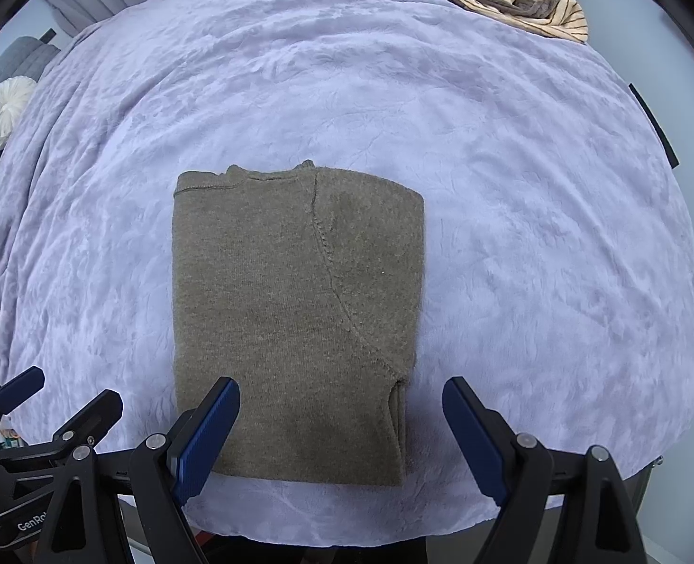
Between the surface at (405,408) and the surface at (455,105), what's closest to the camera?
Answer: the surface at (405,408)
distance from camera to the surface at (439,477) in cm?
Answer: 19.8cm
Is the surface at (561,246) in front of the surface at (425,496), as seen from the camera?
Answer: no
